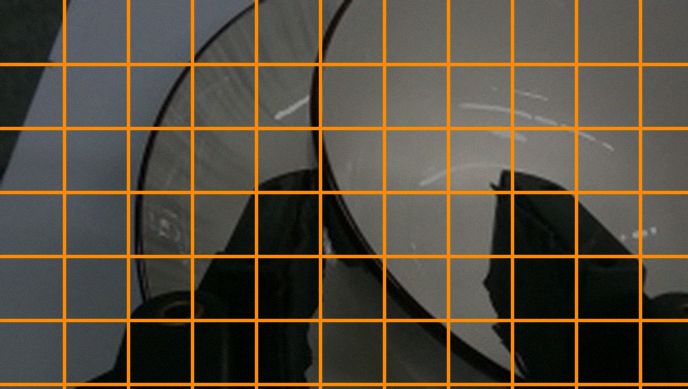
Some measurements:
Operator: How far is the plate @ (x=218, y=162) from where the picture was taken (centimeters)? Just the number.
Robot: 15.5
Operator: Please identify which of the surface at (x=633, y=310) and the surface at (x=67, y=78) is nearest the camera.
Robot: surface at (x=633, y=310)
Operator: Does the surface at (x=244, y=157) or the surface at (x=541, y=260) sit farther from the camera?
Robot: surface at (x=244, y=157)
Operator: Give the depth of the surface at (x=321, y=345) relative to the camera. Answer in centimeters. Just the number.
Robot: 14.5
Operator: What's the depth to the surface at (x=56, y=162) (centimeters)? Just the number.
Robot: 16.7
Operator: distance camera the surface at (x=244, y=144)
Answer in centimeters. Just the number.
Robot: 16.2
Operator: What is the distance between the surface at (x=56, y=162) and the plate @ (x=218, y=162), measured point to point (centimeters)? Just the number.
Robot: 5.1
